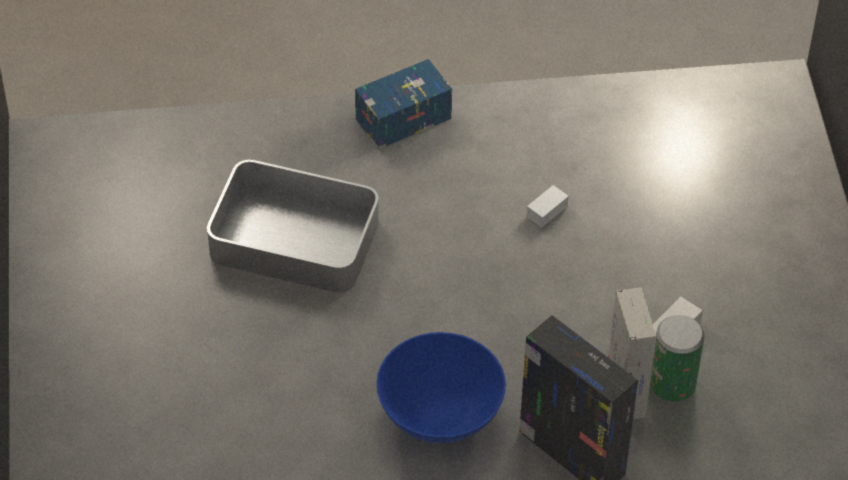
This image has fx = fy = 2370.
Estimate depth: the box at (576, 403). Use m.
3.12 m
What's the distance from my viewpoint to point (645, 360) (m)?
3.20 m
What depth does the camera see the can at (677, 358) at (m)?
3.24 m
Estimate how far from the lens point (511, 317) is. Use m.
3.42 m
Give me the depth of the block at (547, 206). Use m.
3.52 m
